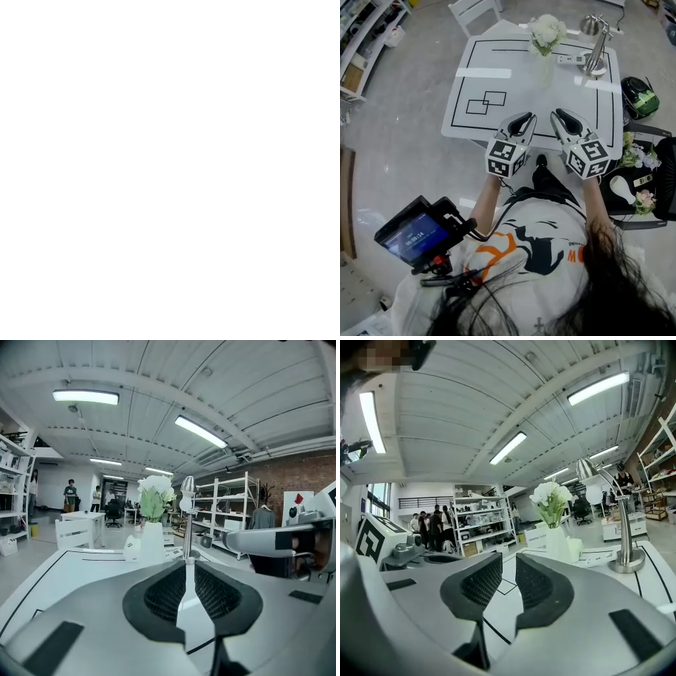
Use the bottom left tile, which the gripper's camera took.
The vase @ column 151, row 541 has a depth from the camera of 0.29 m.
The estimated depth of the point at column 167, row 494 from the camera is 0.31 m.
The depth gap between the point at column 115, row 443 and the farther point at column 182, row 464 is 0.99 m.
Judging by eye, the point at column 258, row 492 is 2.03 m from the camera.
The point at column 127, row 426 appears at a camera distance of 2.26 m.
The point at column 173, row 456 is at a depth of 3.51 m.
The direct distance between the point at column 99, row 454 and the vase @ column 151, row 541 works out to 4.95 m.
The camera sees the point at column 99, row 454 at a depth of 3.82 m.
